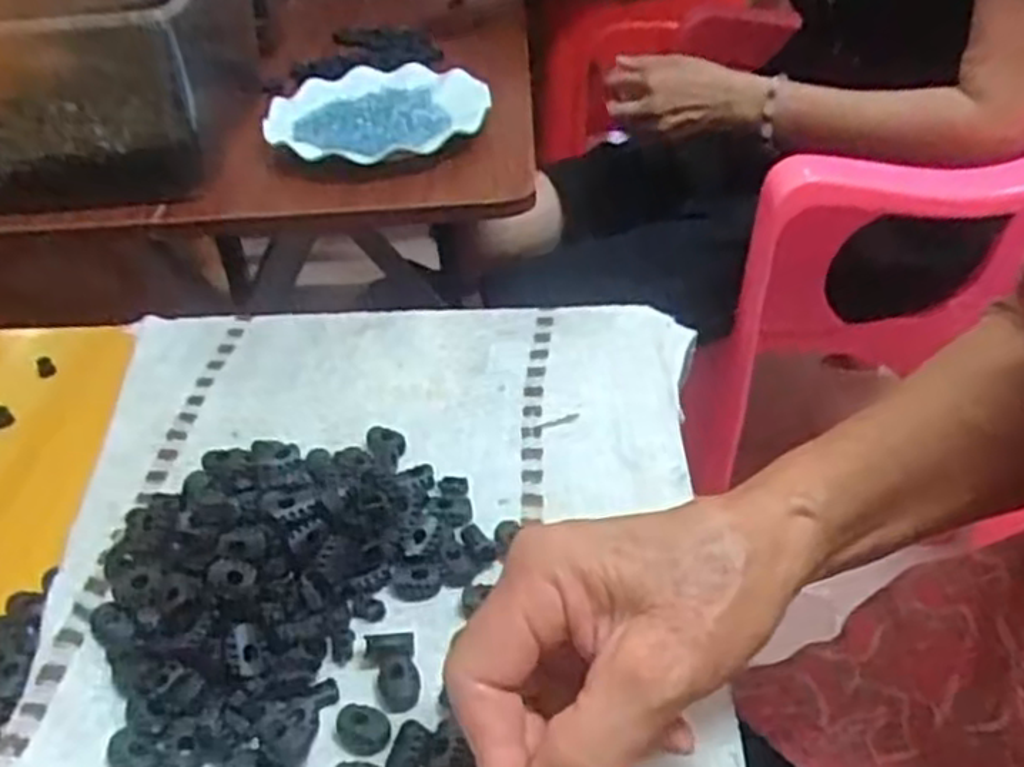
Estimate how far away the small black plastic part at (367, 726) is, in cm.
36.4
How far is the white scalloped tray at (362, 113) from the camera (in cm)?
76.2
